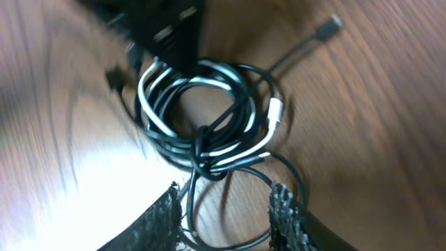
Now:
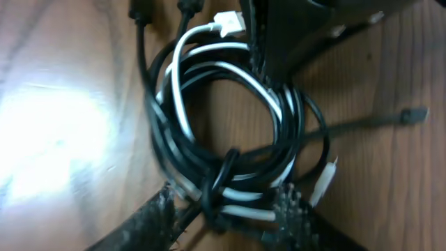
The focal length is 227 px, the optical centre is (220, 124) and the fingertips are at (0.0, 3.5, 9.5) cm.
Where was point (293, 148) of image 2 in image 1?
[243, 103]
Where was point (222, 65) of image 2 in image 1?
[176, 83]
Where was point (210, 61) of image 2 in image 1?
[168, 85]
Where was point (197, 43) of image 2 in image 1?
[152, 81]
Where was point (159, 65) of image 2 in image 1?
[139, 108]
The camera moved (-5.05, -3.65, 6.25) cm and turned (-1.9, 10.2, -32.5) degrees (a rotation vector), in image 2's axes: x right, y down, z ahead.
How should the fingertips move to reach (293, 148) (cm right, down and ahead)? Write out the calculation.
Match in image 1: (243, 103)
Lens distortion: small
Without the rotation = (243, 103) rotated by (1.9, -10.2, 32.5) degrees = (214, 100)
Disparity in x = 214 − 293 = -79 px
Pixels from centre = 214 − 220 = -6 px
Depth = (focal length × move right − pixels from centre × move ahead) / disparity = (227 × (-5.05) − (-6) × 6.25) / (-79) = (-1146.35 − (-37.5)) / (-79) = -1108.85 / (-79) = 14.0 cm
Right of the camera = (x − centre x) × depth / focal length = (293 − 220) × 14.0 / 227 = 4.5 cm
Down from the camera = (y − centre y) × depth / focal length = (148 − 124) × 14.0 / 227 = 1.5 cm
Offset = (right, down, depth) − fingertips = (4.5, 1.5, 14.0) − (0.0, 3.5, 9.5) = (4.5, -2.0, 4.5) cm
Between the fingers? no
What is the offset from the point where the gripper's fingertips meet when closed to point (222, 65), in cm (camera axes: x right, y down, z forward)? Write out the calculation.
Match in image 1: (176, 83)
Lens distortion: small
Without the rotation = (176, 83) rotated by (1.9, -10.2, 32.5) degrees = (167, 44)
Disparity in x = 167 − 222 = -55 px
Pixels from centre = 167 − 220 = -53 px
Depth = (focal length × move right − pixels from centre × move ahead) / disparity = (227 × (-5.05) − (-53) × 6.25) / (-55) = (-1146.35 − (-331.25)) / (-55) = -815.1 / (-55) = 14.8 cm
Right of the camera = (x − centre x) × depth / focal length = (222 − 220) × 14.8 / 227 = 0.1 cm
Down from the camera = (y − centre y) × depth / focal length = (65 − 124) × 14.8 / 227 = -3.8 cm
Offset = (right, down, depth) − fingertips = (0.1, -3.8, 14.8) − (0.0, 3.5, 9.5) = (0.1, -7.3, 5.3) cm
Between the fingers? no
